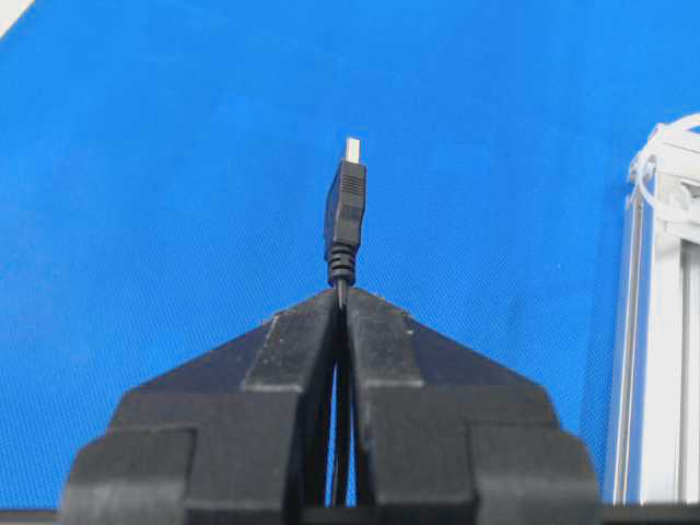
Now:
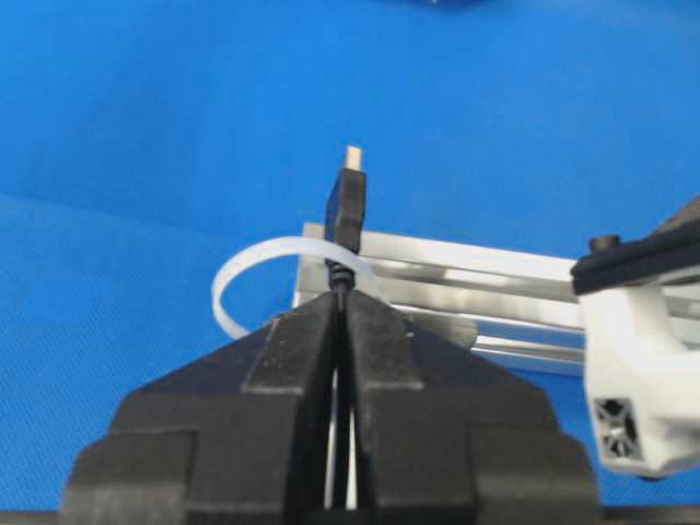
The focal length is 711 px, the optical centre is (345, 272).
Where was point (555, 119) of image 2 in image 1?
out of view
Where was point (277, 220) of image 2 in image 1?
[611, 125]
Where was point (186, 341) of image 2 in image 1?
[549, 203]
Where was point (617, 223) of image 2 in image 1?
out of view
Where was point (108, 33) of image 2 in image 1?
out of view
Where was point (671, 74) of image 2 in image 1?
out of view
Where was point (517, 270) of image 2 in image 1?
out of view
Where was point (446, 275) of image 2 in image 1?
out of view
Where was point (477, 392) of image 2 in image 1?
on the gripper
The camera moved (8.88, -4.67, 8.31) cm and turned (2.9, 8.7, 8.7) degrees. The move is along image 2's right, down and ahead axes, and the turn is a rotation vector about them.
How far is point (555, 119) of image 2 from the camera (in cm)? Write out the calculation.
Same point in image 1: out of view, so can't triangulate
Depth by eye ≈ 32.8 cm
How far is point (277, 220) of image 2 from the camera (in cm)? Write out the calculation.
Same point in image 1: (611, 125)
Lens distortion: small
Corrected for the turn = (611, 125) rotated by (-2.9, -8.7, -8.7) degrees = (471, 139)
Parallax in x = 471 − 277 = 194 px
Pixels from centre = 471 − 345 = 126 px
Depth = (focal length × move right − pixels from centre × move ahead) ÷ parallax = (711 × 8.88 − 126 × 8.31) ÷ 194 = (6313.68 − 1047.06) ÷ 194 = 5266.62 ÷ 194 = 27.1 cm
